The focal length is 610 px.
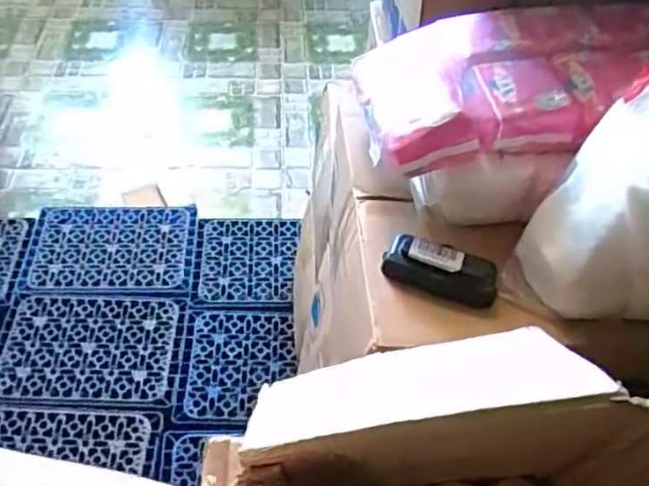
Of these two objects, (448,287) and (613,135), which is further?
(448,287)

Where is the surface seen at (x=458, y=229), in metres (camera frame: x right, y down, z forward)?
(0.148, -0.016, 0.685)

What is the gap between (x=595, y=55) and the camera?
2.127 feet

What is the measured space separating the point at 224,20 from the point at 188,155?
906 mm

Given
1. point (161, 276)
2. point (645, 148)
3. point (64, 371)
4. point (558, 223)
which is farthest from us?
point (161, 276)

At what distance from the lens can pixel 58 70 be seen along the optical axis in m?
2.446

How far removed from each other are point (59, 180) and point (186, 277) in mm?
682

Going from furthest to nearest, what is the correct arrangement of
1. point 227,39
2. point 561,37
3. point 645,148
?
point 227,39
point 561,37
point 645,148

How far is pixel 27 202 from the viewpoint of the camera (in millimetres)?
1968

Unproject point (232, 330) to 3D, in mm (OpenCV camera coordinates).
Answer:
(-240, 226, 1588)

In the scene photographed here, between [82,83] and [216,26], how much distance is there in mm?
656

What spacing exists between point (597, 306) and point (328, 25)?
2.394 metres

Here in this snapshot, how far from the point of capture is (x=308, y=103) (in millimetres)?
2383

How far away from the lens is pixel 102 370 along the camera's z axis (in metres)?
1.514

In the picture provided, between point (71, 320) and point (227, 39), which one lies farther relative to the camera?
point (227, 39)

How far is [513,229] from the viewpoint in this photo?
69.1 cm

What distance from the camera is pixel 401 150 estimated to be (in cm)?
60.0

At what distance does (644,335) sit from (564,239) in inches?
5.05

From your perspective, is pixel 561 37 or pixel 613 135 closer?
pixel 613 135

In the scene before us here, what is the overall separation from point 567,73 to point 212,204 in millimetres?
1471

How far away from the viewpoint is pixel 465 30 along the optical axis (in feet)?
2.205

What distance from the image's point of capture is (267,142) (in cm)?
220.3

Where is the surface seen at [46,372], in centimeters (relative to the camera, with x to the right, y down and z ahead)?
(-68.5, 31.9, 149.5)
